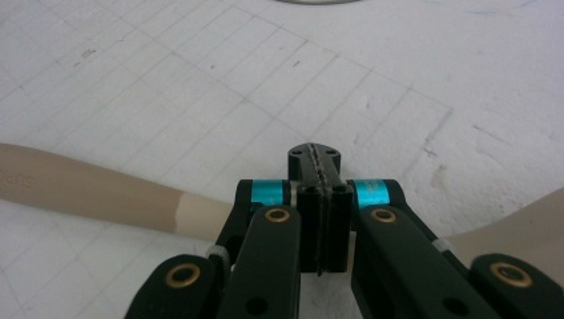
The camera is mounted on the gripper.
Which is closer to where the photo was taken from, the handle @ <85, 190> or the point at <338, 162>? the point at <338, 162>
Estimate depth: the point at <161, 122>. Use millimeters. 138 mm
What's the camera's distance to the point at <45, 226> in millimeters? 119 mm
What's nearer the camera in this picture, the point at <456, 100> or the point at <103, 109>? the point at <456, 100>
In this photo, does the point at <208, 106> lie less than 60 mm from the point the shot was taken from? no
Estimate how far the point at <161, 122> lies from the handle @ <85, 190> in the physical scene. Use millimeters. 43 mm
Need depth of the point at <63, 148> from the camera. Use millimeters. 139 mm
